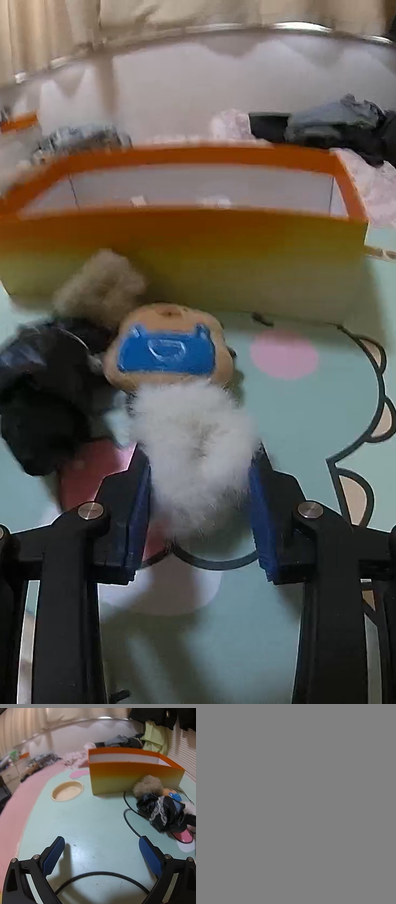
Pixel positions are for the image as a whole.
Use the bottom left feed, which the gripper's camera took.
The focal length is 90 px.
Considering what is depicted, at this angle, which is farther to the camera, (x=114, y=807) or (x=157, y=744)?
(x=157, y=744)

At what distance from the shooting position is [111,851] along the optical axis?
10.4 cm

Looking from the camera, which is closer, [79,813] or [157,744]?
[79,813]

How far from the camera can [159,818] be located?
0.105 metres

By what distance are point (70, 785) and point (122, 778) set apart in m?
0.137

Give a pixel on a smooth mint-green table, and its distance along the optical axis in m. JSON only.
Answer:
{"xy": [78, 822], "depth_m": 0.139}

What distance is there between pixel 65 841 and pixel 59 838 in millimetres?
21

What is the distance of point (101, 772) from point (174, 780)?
18.6 cm

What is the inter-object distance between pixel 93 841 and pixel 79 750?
4.647ft

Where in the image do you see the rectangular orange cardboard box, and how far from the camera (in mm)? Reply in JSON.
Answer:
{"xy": [132, 778], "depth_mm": 161}

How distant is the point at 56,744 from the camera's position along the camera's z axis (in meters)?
1.055

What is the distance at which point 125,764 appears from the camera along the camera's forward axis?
138mm

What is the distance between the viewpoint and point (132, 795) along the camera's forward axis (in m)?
0.175

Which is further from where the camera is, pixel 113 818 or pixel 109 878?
pixel 113 818

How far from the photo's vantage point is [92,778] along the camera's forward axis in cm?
15.5

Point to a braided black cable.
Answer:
[102, 873]

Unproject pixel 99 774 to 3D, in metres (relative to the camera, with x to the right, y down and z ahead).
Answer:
(0.003, -0.053, 0.151)

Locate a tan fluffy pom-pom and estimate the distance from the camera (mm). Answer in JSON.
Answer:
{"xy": [147, 784], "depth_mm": 141}

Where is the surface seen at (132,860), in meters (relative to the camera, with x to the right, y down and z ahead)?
(0.041, 0.066, 0.092)

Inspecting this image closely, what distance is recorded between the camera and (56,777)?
0.857 feet

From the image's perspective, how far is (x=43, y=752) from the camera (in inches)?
42.57
